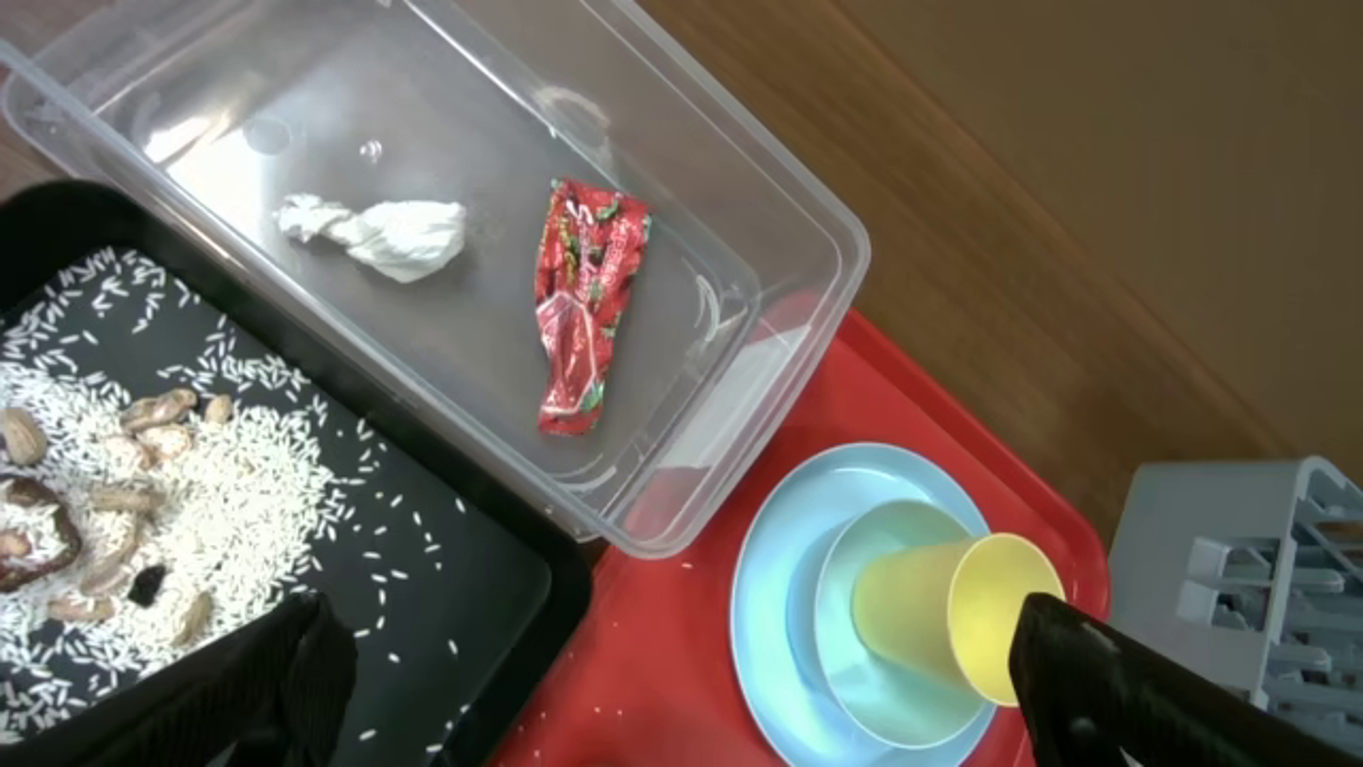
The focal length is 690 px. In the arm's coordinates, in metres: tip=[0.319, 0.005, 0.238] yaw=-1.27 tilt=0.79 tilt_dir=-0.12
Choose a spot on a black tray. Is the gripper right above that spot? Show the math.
Black tray: pixel (503, 599)
Going straight down, the gripper lands at: (477, 579)
Gap right in the image ≈ 0.012 m
Gap up in the image ≈ -0.009 m
Image right, in the arm's axes = (cos(yaw), sin(yaw)) = (cos(-1.27), sin(-1.27)) = (0.296, -0.955)
Image up, in the arm's axes = (-sin(yaw), cos(yaw)) = (0.955, 0.296)
Move = gap right * image right + gap up * image up = 0.012 * (0.296, -0.955) + (-0.009) * (0.955, 0.296) = (-0.005, -0.014) m
New position = tip + move = (0.319, 0.005) + (-0.005, -0.014) = (0.314, -0.009) m
Distance to move = sqrt((-0.005)^2 + (-0.014)^2) = 0.015 m
Lined up (within 0.02 m)? 0.015 < 0.02, so yes
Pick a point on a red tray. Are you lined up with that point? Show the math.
Red tray: pixel (635, 704)
Going straight down, the gripper lands at: (477, 579)
Gap right in the image ≈ 0.077 m
Gap up in the image ≈ -0.058 m
Image right, in the arm's axes = (cos(yaw), sin(yaw)) = (cos(-1.27), sin(-1.27)) = (0.296, -0.955)
Image up, in the arm's axes = (-sin(yaw), cos(yaw)) = (0.955, 0.296)
Move = gap right * image right + gap up * image up = 0.077 * (0.296, -0.955) + (-0.058) * (0.955, 0.296) = (-0.033, -0.091) m
New position = tip + move = (0.319, 0.005) + (-0.033, -0.091) = (0.286, -0.086) m
Distance to move = sqrt((-0.033)^2 + (-0.091)^2) = 0.097 m
Lined up (within 0.02 m)? 0.097 >= 0.02, so no
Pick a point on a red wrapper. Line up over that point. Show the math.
Red wrapper: pixel (599, 220)
Going straight down, the gripper lands at: (477, 579)
Gap right in the image ≈ 0.045 m
Gap up in the image ≈ 0.182 m
Image right, in the arm's axes = (cos(yaw), sin(yaw)) = (cos(-1.27), sin(-1.27)) = (0.296, -0.955)
Image up, in the arm's axes = (-sin(yaw), cos(yaw)) = (0.955, 0.296)
Move = gap right * image right + gap up * image up = 0.045 * (0.296, -0.955) + 0.182 * (0.955, 0.296) = (0.187, 0.011) m
New position = tip + move = (0.319, 0.005) + (0.187, 0.011) = (0.506, 0.016) m
Distance to move = sqrt(0.187^2 + 0.011^2) = 0.187 m
Lined up before moving (within 0.02 m)? 0.187 >= 0.02, so no
